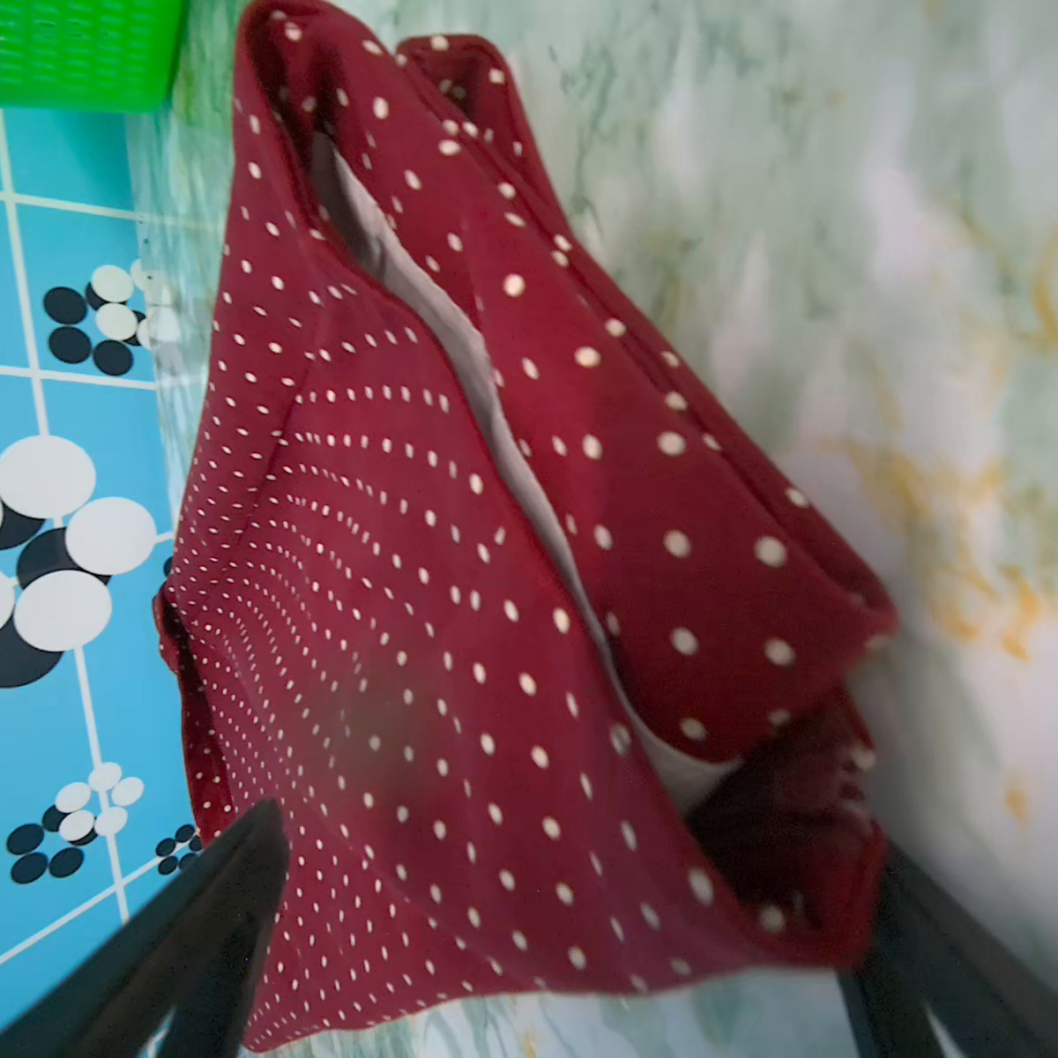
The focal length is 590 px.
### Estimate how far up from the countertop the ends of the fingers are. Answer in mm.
about 38 millimeters

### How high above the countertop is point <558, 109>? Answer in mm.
about 0 millimeters

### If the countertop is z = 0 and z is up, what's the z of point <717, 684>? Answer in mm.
about 23 millimeters

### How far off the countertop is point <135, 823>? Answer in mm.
about 33 millimeters

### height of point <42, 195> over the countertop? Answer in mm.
about 34 millimeters

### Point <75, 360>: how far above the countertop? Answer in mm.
about 29 millimeters

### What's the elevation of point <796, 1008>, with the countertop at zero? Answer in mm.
about 0 millimeters

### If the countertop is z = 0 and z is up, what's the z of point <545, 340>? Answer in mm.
about 30 millimeters

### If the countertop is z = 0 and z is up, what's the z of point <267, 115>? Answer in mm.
about 41 millimeters

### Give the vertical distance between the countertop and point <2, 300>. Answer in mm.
about 65 millimeters

